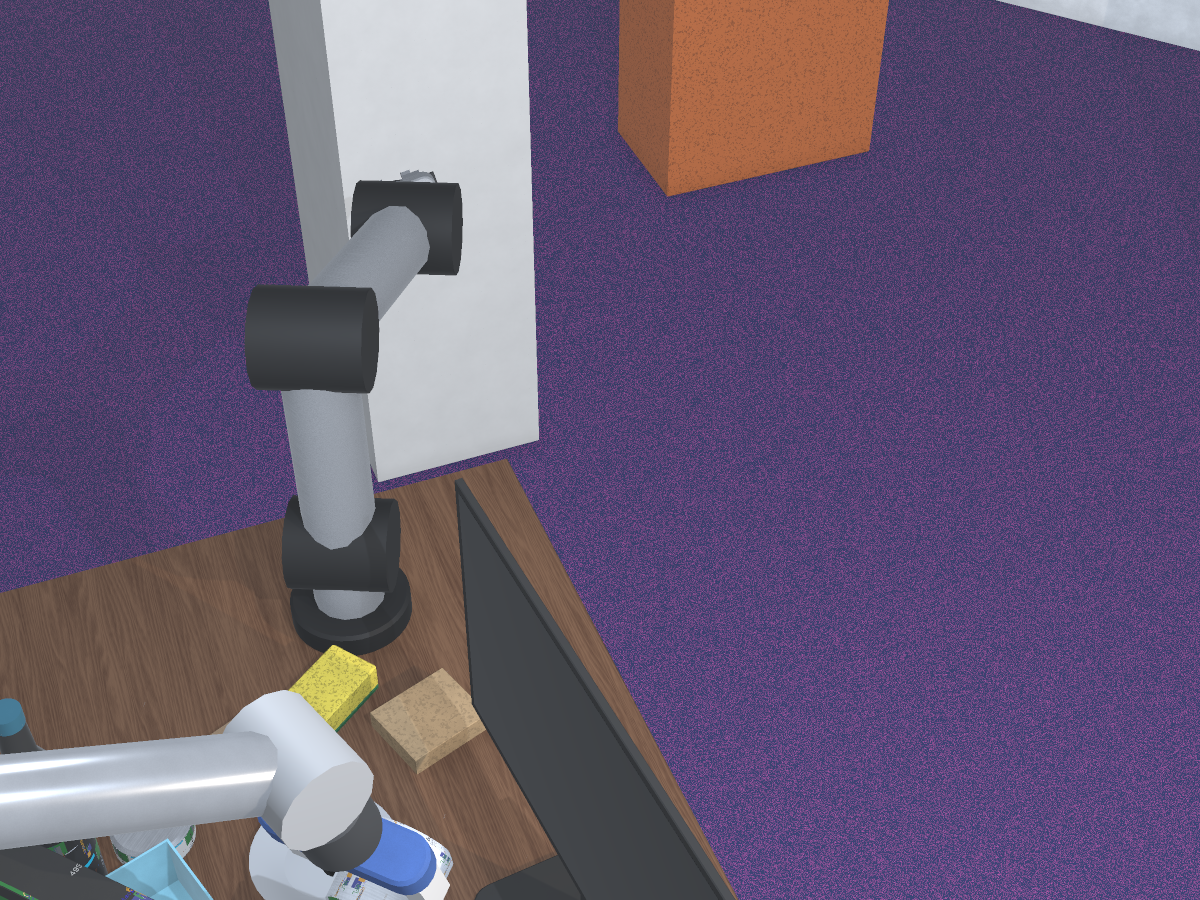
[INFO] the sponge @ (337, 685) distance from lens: 1.86 m.
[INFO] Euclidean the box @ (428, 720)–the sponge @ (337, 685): 0.11 m.
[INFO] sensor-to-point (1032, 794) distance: 2.61 m.
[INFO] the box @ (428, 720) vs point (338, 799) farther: The box @ (428, 720).
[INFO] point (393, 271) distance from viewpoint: 1.82 m.
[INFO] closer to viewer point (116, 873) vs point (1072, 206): Point (116, 873).
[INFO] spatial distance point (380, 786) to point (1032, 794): 1.23 m.
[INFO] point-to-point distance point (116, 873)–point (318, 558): 0.40 m.
